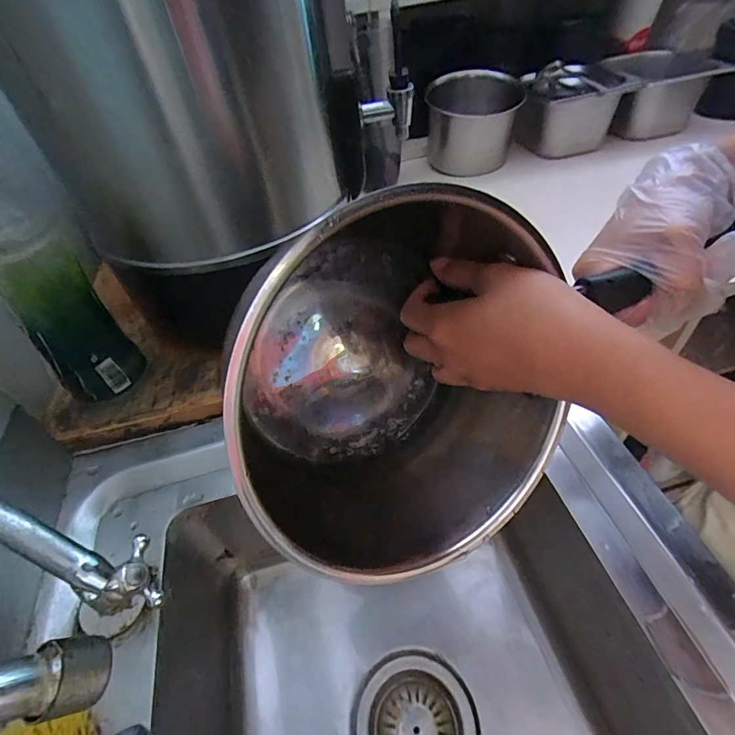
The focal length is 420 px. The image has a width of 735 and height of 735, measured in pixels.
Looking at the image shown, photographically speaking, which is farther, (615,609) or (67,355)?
(67,355)

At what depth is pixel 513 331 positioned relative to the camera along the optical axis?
7.79 inches

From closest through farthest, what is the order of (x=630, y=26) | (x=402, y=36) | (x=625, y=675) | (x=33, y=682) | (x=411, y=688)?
(x=33, y=682) → (x=625, y=675) → (x=411, y=688) → (x=402, y=36) → (x=630, y=26)

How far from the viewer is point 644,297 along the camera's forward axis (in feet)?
0.829

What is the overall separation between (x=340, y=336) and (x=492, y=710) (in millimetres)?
380

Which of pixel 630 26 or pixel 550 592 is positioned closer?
pixel 550 592

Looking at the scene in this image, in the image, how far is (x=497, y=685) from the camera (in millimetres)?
397

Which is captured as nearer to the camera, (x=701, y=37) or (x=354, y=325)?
(x=354, y=325)

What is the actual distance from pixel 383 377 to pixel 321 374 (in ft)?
0.154

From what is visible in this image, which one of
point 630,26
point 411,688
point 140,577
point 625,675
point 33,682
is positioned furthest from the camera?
point 630,26

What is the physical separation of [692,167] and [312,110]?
0.430m

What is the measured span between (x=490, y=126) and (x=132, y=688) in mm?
765

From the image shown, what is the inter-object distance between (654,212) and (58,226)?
0.409 meters

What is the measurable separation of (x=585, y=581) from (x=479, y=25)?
78.9 cm

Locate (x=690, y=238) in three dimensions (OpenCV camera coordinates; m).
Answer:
(0.181, -0.072, 0.232)

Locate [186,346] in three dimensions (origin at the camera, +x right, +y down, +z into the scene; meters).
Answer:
(-0.204, -0.023, 0.466)

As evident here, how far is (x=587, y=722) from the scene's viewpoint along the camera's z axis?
14.66 inches

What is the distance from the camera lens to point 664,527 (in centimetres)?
29.3

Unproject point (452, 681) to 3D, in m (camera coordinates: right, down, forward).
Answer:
(0.082, 0.303, 0.400)

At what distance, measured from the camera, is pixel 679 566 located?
0.277 meters

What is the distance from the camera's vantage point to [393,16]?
59.8cm

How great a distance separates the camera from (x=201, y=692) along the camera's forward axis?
40.0 centimetres

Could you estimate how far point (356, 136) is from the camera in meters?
0.448
